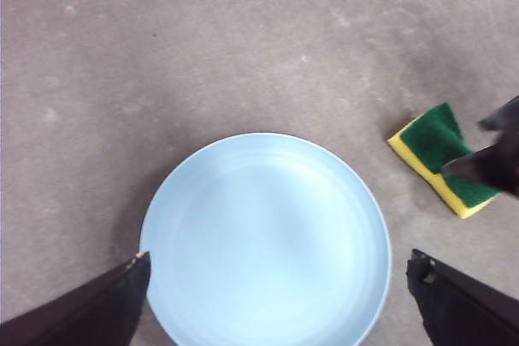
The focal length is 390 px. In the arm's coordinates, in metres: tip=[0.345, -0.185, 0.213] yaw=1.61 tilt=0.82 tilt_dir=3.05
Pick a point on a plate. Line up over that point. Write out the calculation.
Plate: pixel (265, 234)
Where the gripper would land: (249, 327)
Error right in the picture ≈ 0.012 m
Error up in the picture ≈ 0.076 m
Picture right, in the arm's axes = (cos(yaw), sin(yaw)) = (cos(1.61), sin(1.61)) = (-0.039, 0.999)
Picture up, in the arm's axes = (-sin(yaw), cos(yaw)) = (-0.999, -0.039)
Move = error right * picture right + error up * picture up = 0.012 * (-0.039, 0.999) + 0.076 * (-0.999, -0.039) = (-0.076, 0.009) m
Goal = tip + move = (0.345, -0.185) + (-0.076, 0.009) = (0.269, -0.176) m
Distance to move = sqrt((-0.076)^2 + 0.009^2) = 0.077 m
Lined up before the move (within 0.02 m)? 0.077 >= 0.02, so no
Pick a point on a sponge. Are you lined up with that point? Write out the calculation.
Sponge: pixel (428, 142)
Where the gripper would land: (249, 327)
Error right in the picture ≈ 0.165 m
Error up in the picture ≈ 0.163 m
Picture right, in the arm's axes = (cos(yaw), sin(yaw)) = (cos(1.61), sin(1.61)) = (-0.039, 0.999)
Picture up, in the arm's axes = (-sin(yaw), cos(yaw)) = (-0.999, -0.039)
Move = error right * picture right + error up * picture up = 0.165 * (-0.039, 0.999) + 0.163 * (-0.999, -0.039) = (-0.169, 0.158) m
Goal = tip + move = (0.345, -0.185) + (-0.169, 0.158) = (0.176, -0.027) m
Distance to move = sqrt((-0.169)^2 + 0.158^2) = 0.231 m
Lined up (within 0.02 m)? 0.231 >= 0.02, so no
